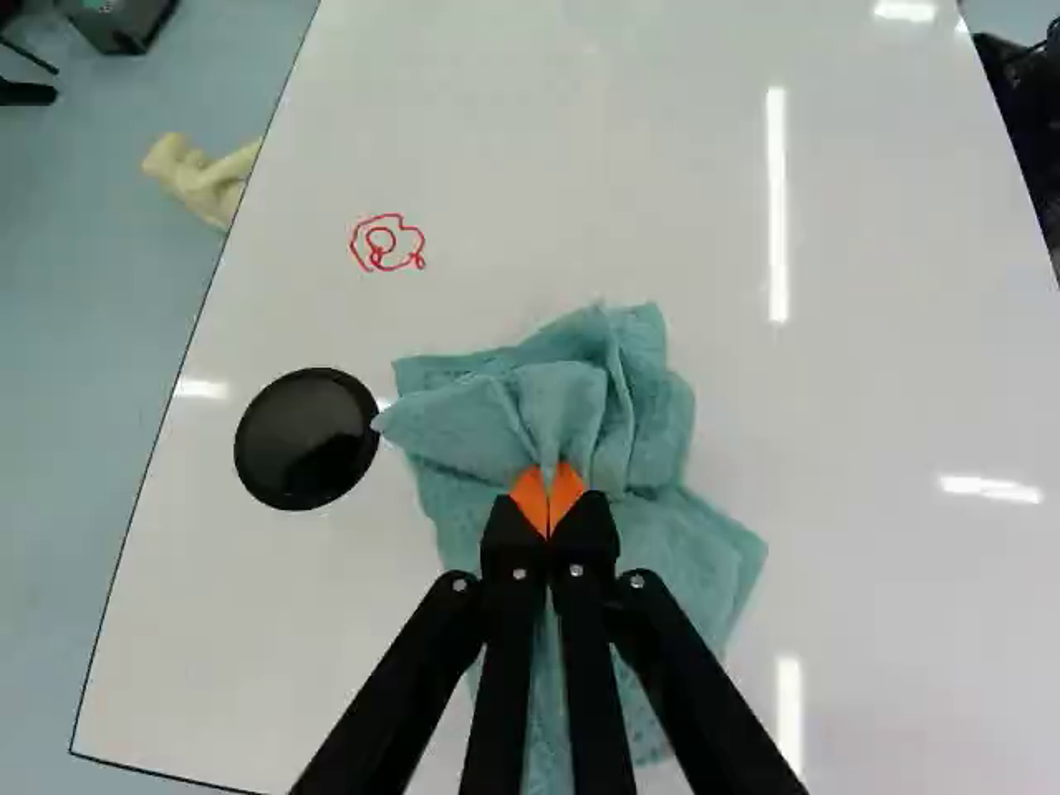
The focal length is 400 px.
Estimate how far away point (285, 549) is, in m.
0.226
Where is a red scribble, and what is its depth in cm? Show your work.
Pixel: (385, 232)
Endpoints: (349, 245), (424, 240)
Size in pixels = sqrt((424 - 349)^2 + (245 - 240)^2) = 75 px
True size: about 5.3 cm
Distance from the camera = focal length * true size / size in pixels = 400 * 5.3 / 75 = 28.3 cm
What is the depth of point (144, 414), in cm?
103.3
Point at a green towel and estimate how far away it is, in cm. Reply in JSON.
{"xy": [587, 393], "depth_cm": 17.3}
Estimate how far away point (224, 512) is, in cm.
23.2
